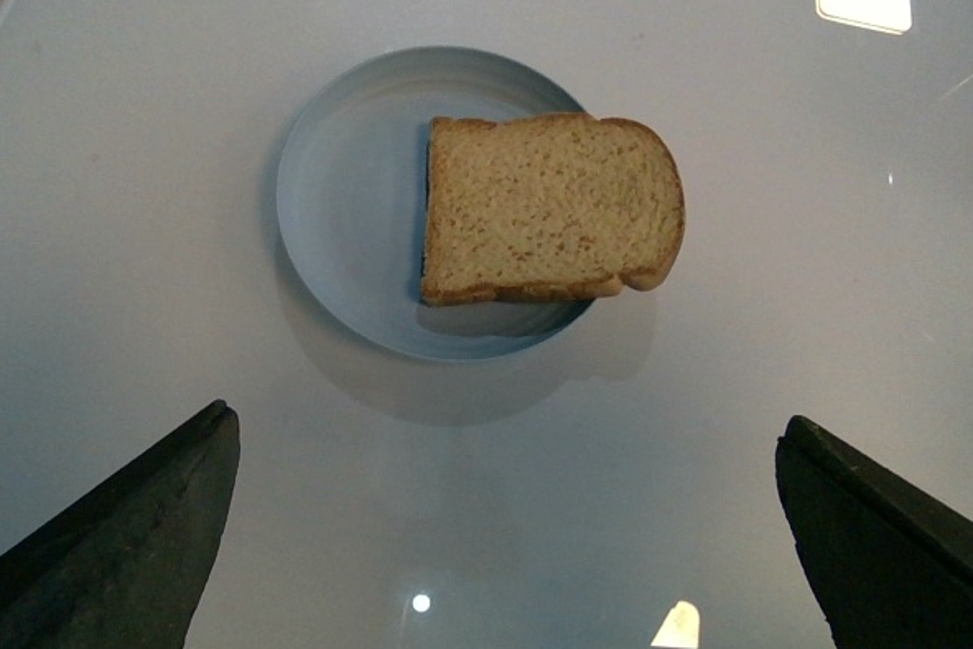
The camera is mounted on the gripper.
Query: Based on the image, should the gripper go right or left to line up with the bread slice near <554, 205>?
Result: right
Query: Answer right or left: which side of the gripper is the plate near <353, 168> on in the image?
Result: left
